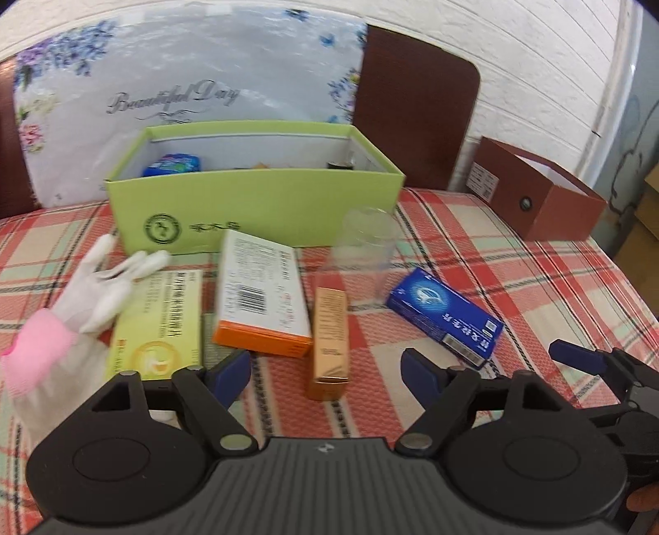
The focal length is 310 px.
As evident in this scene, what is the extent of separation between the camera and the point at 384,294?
0.293m

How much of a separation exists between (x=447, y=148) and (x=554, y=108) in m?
0.344

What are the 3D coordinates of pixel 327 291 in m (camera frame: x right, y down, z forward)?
(0.001, 0.010, 0.241)

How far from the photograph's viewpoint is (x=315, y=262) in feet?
1.005

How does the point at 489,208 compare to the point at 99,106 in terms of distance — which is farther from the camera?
the point at 489,208

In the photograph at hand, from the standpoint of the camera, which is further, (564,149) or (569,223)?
(564,149)

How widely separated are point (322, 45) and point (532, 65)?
43.0 cm

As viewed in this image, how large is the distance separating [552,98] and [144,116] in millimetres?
756

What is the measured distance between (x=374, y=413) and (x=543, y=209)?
0.401 m

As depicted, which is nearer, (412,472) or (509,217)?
(412,472)

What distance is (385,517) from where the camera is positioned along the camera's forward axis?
1.52 inches

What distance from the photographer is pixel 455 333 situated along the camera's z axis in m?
0.246

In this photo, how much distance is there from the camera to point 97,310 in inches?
6.69

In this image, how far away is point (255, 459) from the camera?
0.174 feet

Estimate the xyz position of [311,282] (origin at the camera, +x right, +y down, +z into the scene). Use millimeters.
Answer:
(-13, 4, 286)

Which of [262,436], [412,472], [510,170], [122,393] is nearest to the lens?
[412,472]

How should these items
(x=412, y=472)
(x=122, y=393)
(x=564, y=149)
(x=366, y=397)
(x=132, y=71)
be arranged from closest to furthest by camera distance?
1. (x=412, y=472)
2. (x=122, y=393)
3. (x=366, y=397)
4. (x=132, y=71)
5. (x=564, y=149)

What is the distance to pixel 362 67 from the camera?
1.104 feet

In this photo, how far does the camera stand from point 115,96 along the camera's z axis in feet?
0.864

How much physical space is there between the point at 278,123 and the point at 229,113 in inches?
2.60

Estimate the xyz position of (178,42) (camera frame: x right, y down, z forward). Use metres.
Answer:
(-0.173, -0.279, 0.249)

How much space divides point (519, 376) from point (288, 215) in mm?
241

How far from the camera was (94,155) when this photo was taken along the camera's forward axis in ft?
0.999
